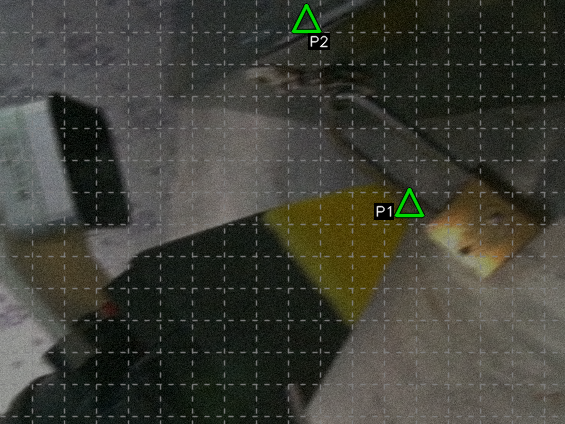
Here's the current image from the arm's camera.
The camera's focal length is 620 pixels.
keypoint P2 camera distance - 13.9 centimeters
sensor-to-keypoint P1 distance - 19.7 centimeters
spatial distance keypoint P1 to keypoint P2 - 7.9 centimeters
